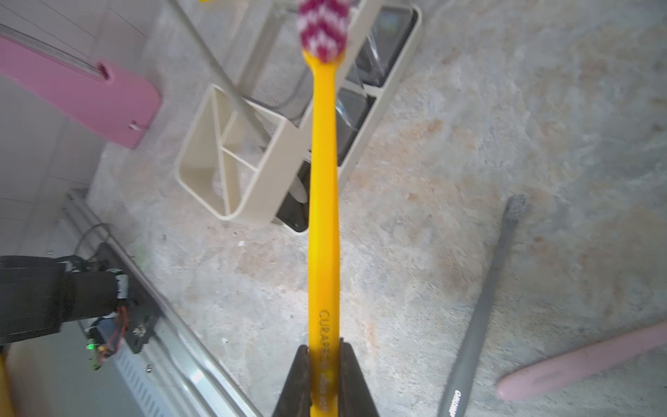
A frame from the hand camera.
Pixel [490, 176] — depth?
19.2 cm.

Find which of pixel [245, 378] and pixel [198, 333] lies farther from the camera.
Pixel [198, 333].

need distance pixel [385, 346] to pixel [392, 109]
21.1 cm.

closest to cam between pixel [385, 346] and pixel [76, 307]?
Pixel [385, 346].

which is nearer, pixel [392, 109] or pixel [168, 160]
Pixel [392, 109].

What distance is there between pixel [198, 333] and pixel [168, 160]?
26.2 cm.

